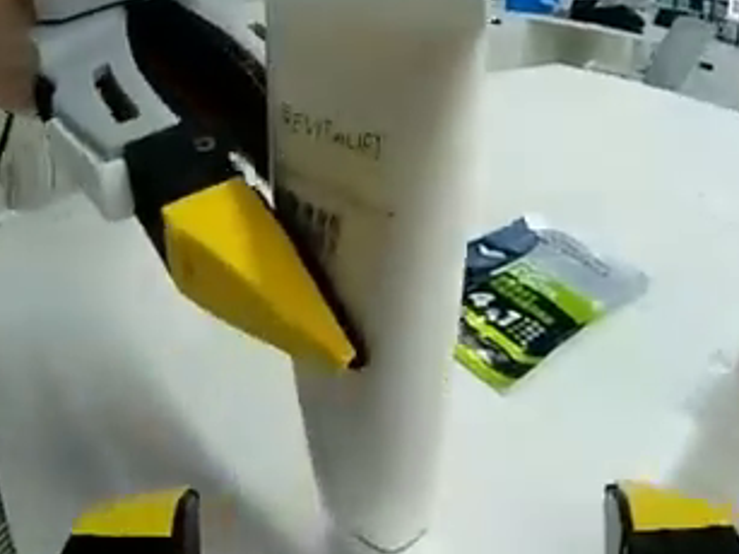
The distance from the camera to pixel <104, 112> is 4.3 in.
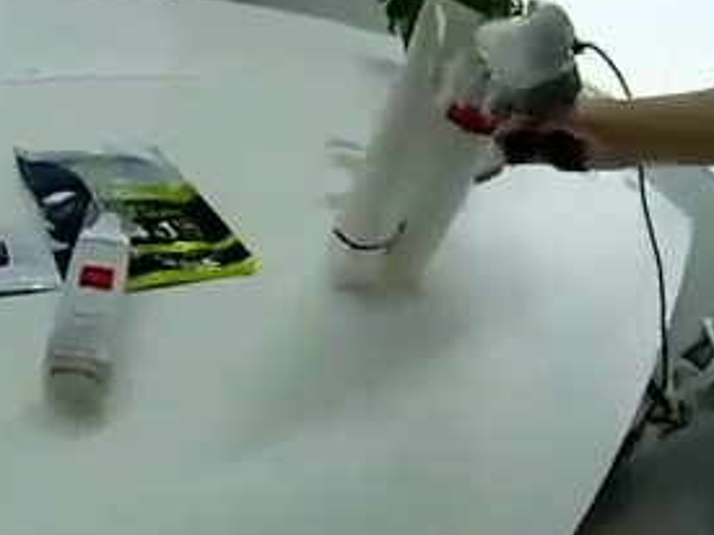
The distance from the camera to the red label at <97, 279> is 8.9 in.
